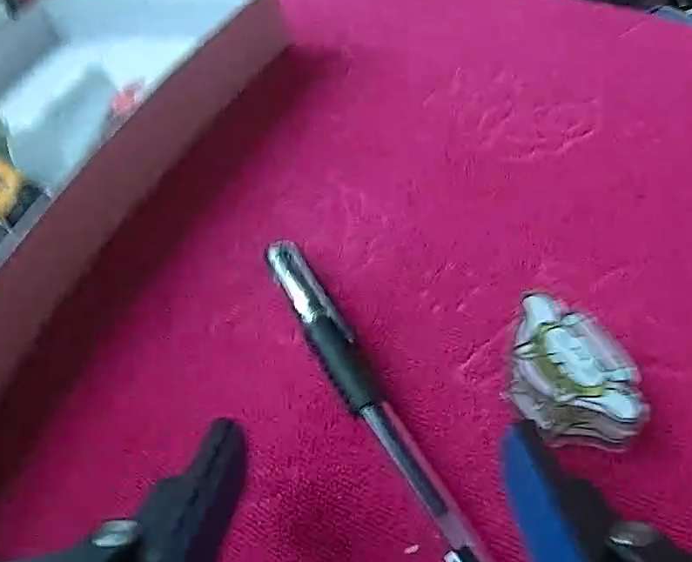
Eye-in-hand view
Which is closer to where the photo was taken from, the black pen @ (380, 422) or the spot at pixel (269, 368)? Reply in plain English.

The black pen @ (380, 422), it seems.

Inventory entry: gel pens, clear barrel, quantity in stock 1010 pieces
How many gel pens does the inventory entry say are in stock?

1010 pieces

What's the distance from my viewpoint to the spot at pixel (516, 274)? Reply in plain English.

Somewhere near 13.9 cm.

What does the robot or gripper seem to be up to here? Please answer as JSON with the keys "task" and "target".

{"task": "reaching to pick up an object", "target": "pen"}

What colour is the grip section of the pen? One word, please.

Black

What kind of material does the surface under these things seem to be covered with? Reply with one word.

Fabric

